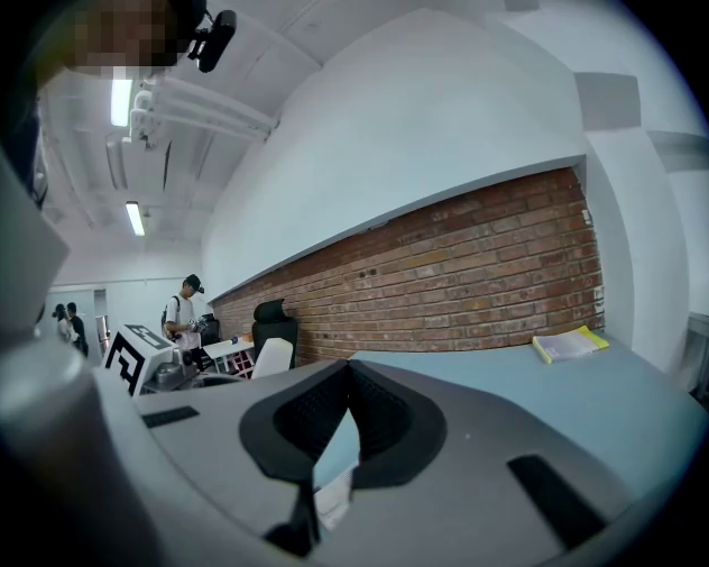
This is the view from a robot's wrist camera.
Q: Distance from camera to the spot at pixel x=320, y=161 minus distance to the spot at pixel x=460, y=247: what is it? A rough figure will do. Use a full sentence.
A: Along the optical axis, the spot at pixel x=320, y=161 is offset behind the spot at pixel x=460, y=247 by 0.24 m.
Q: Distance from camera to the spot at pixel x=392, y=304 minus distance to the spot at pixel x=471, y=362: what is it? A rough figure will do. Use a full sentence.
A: Along the optical axis, the spot at pixel x=392, y=304 is offset behind the spot at pixel x=471, y=362 by 0.30 m.
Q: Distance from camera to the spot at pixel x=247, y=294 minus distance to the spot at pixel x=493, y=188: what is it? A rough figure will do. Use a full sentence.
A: Along the optical axis, the spot at pixel x=247, y=294 is offset behind the spot at pixel x=493, y=188 by 1.41 m.
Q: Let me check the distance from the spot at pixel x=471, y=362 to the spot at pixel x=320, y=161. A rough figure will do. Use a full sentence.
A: The spot at pixel x=471, y=362 and the spot at pixel x=320, y=161 are 1.29 m apart.
